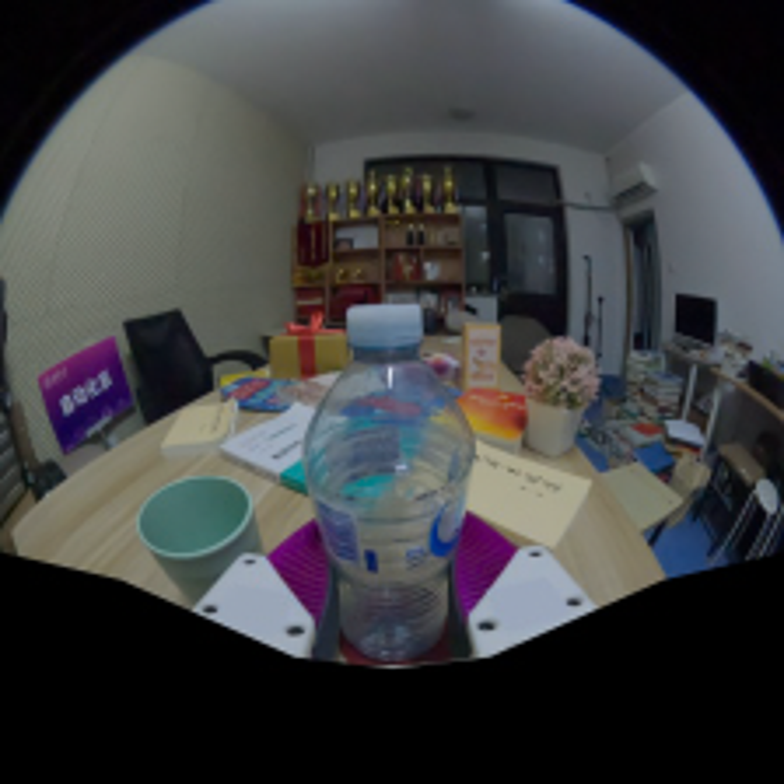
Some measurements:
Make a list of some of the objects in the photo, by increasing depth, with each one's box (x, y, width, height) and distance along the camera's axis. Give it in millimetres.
1. green cup: [136, 476, 126, 126]; 175 mm
2. potted pink flower plant: [525, 336, 73, 122]; 375 mm
3. white book: [220, 402, 95, 81]; 415 mm
4. orange box: [462, 322, 38, 66]; 685 mm
5. yellow gift box: [270, 318, 80, 60]; 780 mm
6. black office chair: [122, 308, 144, 116]; 1327 mm
7. wooden bookshelf: [290, 214, 176, 112]; 2958 mm

